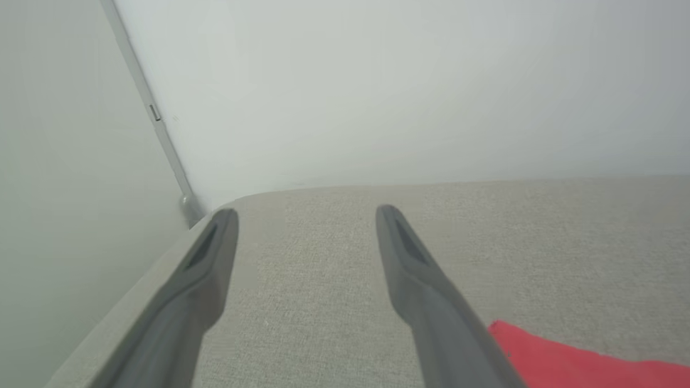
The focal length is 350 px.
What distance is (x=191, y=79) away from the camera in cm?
71.3

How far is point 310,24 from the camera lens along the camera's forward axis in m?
0.603

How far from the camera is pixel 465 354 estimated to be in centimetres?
6.4

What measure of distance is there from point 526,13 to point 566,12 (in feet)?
0.175

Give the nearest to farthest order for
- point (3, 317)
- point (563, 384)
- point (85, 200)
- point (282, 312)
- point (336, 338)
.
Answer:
1. point (563, 384)
2. point (336, 338)
3. point (282, 312)
4. point (3, 317)
5. point (85, 200)

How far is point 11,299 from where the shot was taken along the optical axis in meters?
0.480

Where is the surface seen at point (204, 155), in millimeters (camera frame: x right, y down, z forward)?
(-334, -93, 809)

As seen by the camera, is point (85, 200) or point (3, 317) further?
point (85, 200)

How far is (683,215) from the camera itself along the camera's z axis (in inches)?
12.93

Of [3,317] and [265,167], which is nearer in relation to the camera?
[3,317]

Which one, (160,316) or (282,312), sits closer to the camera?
(160,316)

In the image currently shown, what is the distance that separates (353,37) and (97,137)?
20.07 inches

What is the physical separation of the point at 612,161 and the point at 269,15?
639 mm

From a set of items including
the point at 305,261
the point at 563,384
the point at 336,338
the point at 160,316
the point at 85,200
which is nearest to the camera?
the point at 160,316

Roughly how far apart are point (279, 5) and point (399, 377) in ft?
1.976

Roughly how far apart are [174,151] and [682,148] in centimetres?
98.6

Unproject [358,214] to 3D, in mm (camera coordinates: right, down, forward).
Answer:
(16, 25, 430)

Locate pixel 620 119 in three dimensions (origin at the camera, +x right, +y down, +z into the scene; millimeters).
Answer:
(435, -118, 559)

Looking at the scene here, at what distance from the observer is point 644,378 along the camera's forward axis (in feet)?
0.648

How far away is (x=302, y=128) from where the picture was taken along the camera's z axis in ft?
2.325

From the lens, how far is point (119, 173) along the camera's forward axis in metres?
0.673

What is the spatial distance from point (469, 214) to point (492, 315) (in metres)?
0.145

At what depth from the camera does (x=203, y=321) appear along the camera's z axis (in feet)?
0.259
